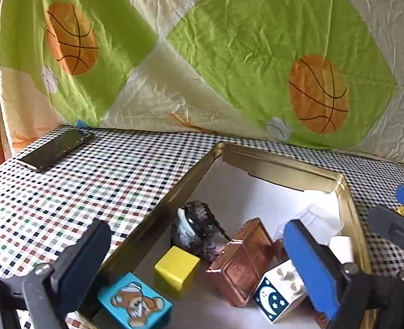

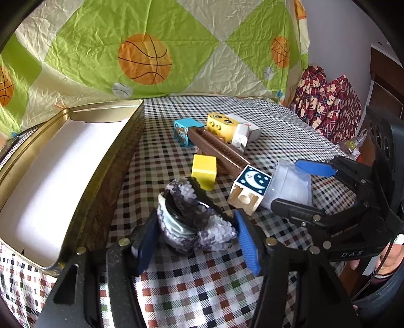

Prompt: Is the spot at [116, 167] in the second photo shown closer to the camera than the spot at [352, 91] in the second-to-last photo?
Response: Yep.

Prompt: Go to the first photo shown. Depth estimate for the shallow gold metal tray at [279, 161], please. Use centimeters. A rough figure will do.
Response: 31 cm.

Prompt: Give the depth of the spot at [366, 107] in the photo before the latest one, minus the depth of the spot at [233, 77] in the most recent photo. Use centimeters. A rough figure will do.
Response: -8 cm.

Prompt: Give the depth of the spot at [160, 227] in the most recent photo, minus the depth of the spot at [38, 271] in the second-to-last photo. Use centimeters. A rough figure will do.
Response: 4 cm.

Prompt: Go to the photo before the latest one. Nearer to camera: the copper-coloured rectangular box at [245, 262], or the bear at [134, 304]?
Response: The bear.

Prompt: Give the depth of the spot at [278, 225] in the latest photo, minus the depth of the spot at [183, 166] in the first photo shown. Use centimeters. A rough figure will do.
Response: -22 cm.

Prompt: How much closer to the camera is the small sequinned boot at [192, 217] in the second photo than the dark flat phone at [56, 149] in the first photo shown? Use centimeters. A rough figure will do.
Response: 25 cm.

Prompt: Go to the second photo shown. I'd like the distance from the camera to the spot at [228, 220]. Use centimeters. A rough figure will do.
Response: 10 cm.

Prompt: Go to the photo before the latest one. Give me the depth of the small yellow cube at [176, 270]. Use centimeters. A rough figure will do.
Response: 15 cm.

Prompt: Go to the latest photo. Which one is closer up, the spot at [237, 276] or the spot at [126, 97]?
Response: The spot at [237, 276].

